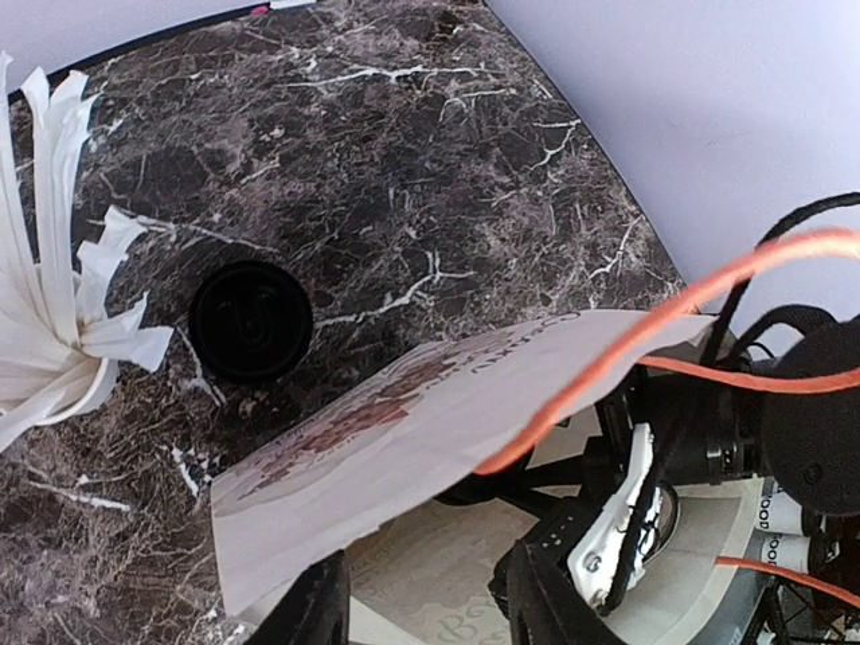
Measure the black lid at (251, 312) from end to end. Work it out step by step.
True span: about 8.7 cm
Opposite edges: (251, 261), (251, 382)
Span in pixels = 382 - 261 = 121 px
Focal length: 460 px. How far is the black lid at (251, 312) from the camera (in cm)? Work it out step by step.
Depth = focal length * true span / span in pixels = 460 * 8.7 / 121 = 33.1 cm
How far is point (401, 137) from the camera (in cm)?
46.5
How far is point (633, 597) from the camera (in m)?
0.177
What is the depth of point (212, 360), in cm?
29.5
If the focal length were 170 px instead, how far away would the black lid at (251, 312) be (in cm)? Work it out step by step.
Depth = focal length * true span / span in pixels = 170 * 8.7 / 121 = 12.2 cm
